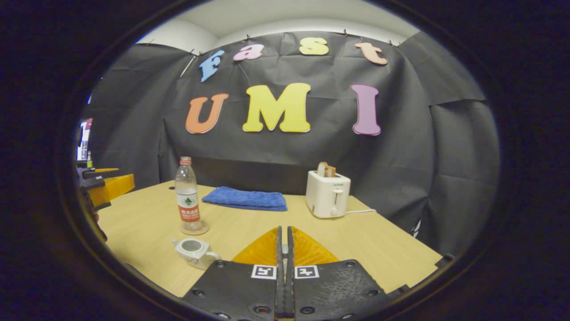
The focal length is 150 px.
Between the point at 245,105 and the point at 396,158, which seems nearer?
the point at 396,158

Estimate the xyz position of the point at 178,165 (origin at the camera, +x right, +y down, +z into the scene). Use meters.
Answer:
(-0.724, 0.017, 0.761)

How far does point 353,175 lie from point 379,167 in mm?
137

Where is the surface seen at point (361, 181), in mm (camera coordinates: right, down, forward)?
(372, 101, 642)

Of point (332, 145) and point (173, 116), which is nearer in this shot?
point (332, 145)

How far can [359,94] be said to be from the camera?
556 millimetres

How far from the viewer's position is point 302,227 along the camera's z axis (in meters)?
0.402

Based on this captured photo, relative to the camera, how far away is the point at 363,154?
0.611 metres

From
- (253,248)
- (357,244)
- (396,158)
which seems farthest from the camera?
(396,158)

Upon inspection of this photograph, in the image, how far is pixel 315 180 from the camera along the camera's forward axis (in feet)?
1.692

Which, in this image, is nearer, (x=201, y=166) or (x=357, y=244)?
(x=357, y=244)

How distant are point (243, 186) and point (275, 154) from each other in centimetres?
26.4

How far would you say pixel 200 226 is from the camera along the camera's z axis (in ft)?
1.051

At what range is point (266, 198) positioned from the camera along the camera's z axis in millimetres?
619

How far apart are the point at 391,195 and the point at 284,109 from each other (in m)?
0.721

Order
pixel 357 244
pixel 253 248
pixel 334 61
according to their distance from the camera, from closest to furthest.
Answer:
pixel 253 248 < pixel 357 244 < pixel 334 61

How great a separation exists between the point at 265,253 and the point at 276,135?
0.653m

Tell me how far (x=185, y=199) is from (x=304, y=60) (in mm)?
946

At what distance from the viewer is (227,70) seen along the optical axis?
2.405 feet

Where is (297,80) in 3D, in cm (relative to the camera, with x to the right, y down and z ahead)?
(5.8, -51.5, 66.0)

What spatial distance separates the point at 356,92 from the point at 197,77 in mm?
1121

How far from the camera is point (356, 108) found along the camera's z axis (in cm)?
57.6

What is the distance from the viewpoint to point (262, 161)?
0.699 m
